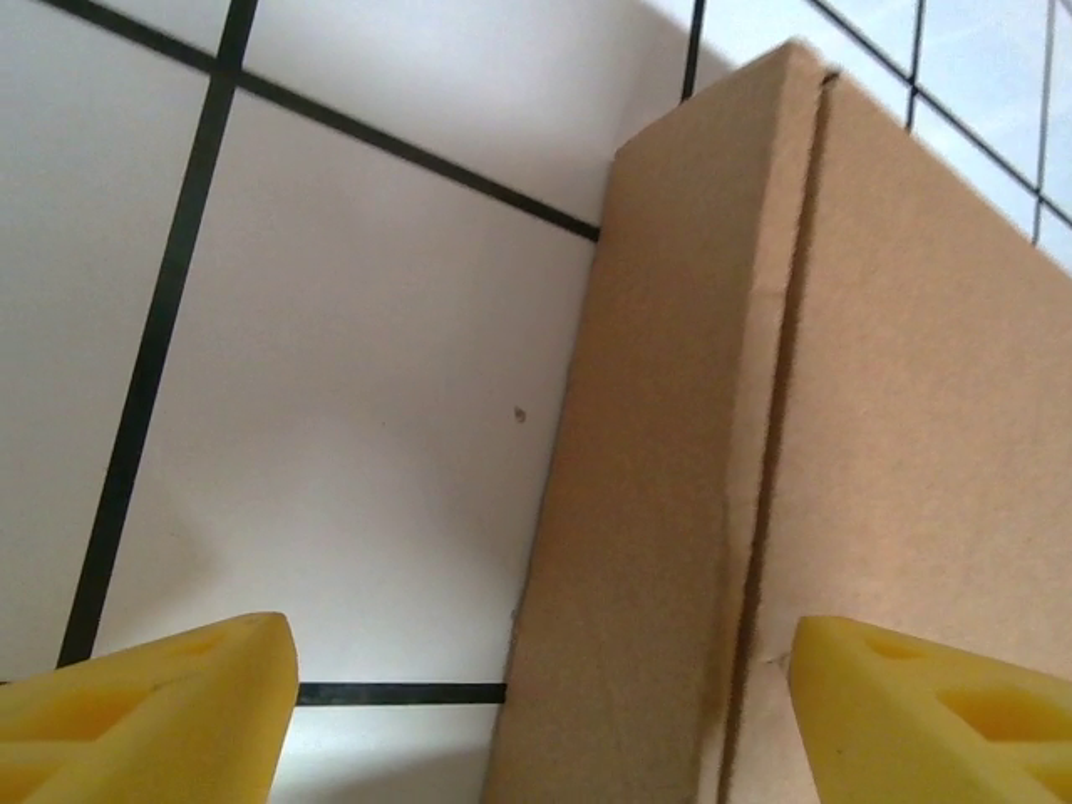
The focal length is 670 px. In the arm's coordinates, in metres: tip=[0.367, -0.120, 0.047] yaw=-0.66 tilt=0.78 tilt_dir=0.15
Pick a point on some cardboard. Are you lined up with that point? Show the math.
Cardboard: at (816, 414)
Spot straight below the gripper: (428, 598)
Error right in the image ≈ 0.043 m
Error up in the image ≈ 0.033 m
Image right, in the arm's axes = (cos(yaw), sin(yaw)) = (cos(-0.66), sin(-0.66)) = (0.790, -0.613)
Image up, in the arm's axes = (-sin(yaw), cos(yaw)) = (0.613, 0.790)
Move = error right × image right + error up × image up = 0.043 × (0.790, -0.613) + 0.033 × (0.613, 0.790) = (0.054, 0.000) m
Goal = tip + move = (0.367, -0.120) + (0.054, 0.000) = (0.421, -0.120) m
Distance to move = √(0.054² + 0.000²) = 0.054 m
Lined up (within 0.02 m)? 0.054 ≥ 0.02, so no
